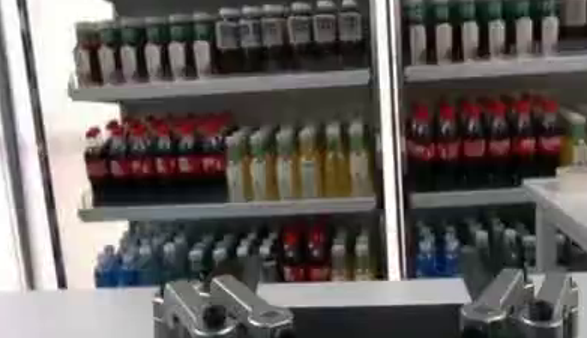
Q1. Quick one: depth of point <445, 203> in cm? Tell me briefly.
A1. Depth: 134 cm.

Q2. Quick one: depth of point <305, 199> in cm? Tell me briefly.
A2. Depth: 144 cm.

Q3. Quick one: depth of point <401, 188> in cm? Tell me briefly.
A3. Depth: 128 cm.

